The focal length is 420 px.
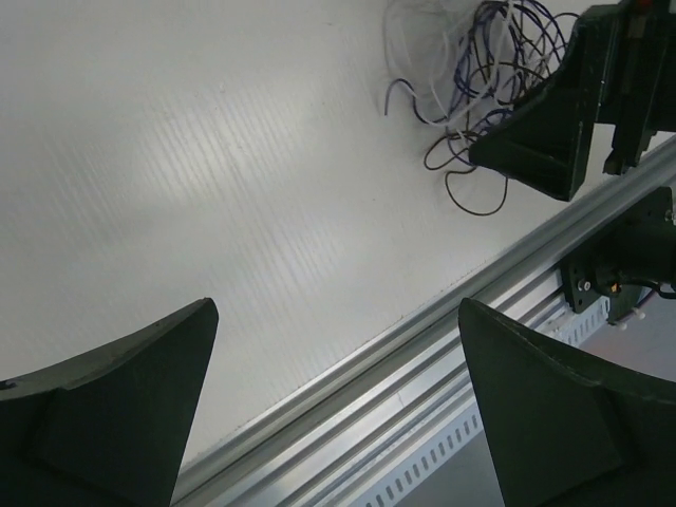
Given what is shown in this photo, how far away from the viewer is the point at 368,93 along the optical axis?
0.948 ft

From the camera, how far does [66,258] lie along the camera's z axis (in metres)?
0.231

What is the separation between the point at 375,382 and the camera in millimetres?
348

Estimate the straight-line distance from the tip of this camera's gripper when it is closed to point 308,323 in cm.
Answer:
16.2

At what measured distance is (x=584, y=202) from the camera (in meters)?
0.427

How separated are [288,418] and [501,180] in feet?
0.896

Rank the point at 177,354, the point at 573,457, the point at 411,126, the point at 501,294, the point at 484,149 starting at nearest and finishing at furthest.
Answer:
the point at 573,457, the point at 177,354, the point at 484,149, the point at 411,126, the point at 501,294

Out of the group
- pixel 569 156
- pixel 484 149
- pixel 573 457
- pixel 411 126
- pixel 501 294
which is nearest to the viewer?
pixel 573 457

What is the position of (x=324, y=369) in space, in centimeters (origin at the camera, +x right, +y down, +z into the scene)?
(-0.2, 8.3, 32.4)

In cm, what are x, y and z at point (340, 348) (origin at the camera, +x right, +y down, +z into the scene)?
(1.0, 6.6, 32.6)

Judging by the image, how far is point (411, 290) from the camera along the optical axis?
13.58 inches

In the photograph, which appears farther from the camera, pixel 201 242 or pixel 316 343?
pixel 316 343

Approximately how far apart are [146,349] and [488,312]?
0.311 feet

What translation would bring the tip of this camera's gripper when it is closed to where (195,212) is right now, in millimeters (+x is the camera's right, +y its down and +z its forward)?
(-80, -49, 107)

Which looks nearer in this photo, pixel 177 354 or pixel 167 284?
pixel 177 354

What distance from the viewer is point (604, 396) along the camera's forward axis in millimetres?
66

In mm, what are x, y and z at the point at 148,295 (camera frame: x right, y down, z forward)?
(-110, 19, 254)

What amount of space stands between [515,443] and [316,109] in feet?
0.772

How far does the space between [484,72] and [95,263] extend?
31.8 cm

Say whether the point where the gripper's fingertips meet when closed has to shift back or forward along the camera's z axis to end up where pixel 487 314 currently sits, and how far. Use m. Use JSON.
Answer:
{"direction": "back", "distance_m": 0.028}

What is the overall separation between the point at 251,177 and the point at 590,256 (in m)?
0.374

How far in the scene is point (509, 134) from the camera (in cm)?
26.3

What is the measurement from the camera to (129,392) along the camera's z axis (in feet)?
0.297

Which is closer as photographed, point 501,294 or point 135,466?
point 135,466

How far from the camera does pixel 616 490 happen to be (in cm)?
6.5

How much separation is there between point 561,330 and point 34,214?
19.06 inches

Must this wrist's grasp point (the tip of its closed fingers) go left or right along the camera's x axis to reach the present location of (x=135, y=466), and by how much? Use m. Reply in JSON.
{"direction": "left", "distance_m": 0.041}
